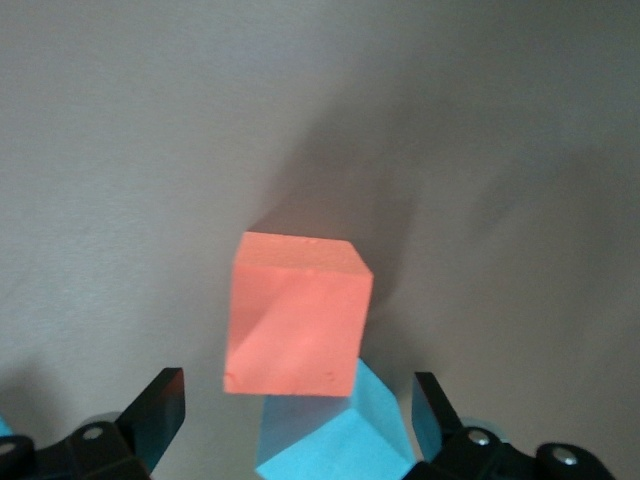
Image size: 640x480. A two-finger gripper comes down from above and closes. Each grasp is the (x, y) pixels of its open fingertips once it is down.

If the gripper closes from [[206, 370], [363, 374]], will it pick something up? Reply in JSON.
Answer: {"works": false, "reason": "blocked"}

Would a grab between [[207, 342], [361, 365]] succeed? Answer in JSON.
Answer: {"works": false, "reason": "blocked"}

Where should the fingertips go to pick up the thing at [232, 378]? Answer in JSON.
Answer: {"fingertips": [[212, 301], [370, 313]]}

